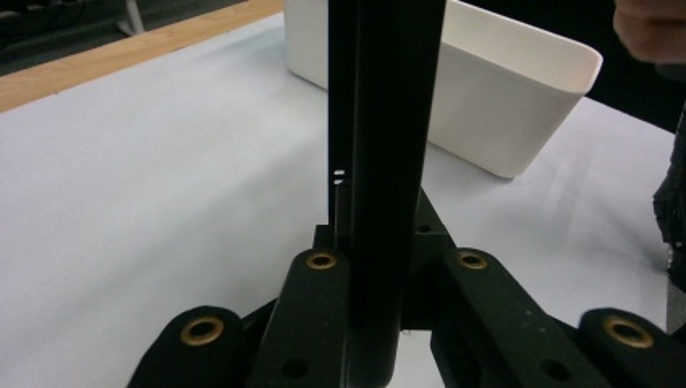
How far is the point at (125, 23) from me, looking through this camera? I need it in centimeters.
~162.7 cm.
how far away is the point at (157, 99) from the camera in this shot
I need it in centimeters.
~33.1 cm.
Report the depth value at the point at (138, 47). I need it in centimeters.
~42.5 cm.
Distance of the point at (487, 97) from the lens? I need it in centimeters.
~27.0 cm.
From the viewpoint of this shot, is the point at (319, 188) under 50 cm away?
Yes.
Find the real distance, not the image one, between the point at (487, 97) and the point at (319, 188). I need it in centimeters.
~14.8 cm.
